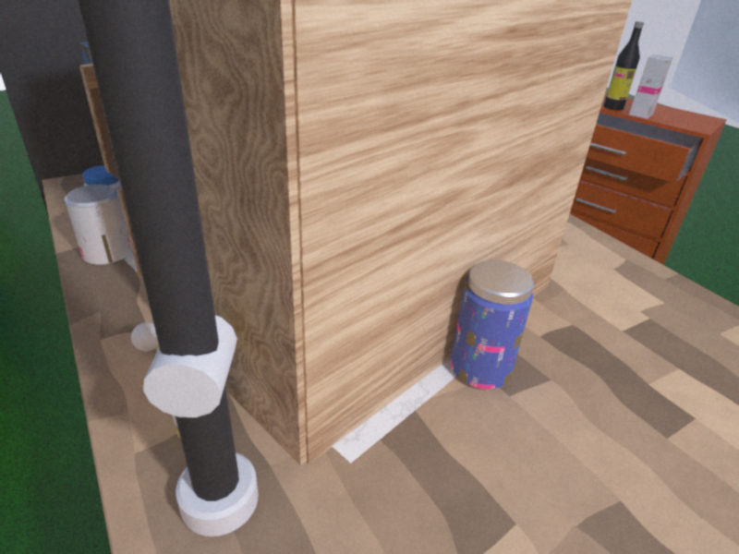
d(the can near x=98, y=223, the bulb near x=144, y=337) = 24cm
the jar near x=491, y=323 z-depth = 59cm
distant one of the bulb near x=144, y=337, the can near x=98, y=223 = The can
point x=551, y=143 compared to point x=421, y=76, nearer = Point x=421, y=76
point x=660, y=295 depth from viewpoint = 85cm
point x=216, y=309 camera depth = 56cm
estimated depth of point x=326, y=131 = 37cm
